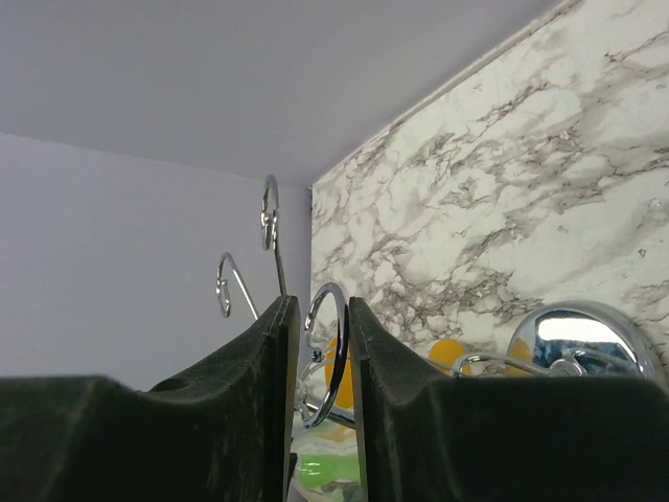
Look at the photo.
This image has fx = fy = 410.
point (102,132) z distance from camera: 0.739 meters
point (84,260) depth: 0.744 meters
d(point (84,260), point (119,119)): 0.263 meters
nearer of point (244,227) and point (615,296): point (615,296)
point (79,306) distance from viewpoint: 0.724 meters
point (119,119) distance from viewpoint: 0.702 meters
